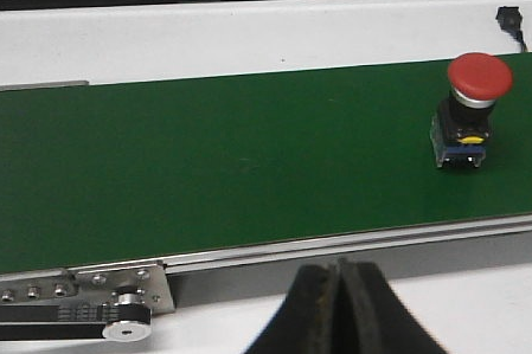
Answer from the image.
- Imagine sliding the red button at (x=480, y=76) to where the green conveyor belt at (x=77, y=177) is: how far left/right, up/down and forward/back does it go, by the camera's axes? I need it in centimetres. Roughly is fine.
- left: 25 cm / down: 6 cm / forward: 4 cm
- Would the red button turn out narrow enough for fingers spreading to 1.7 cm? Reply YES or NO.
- NO
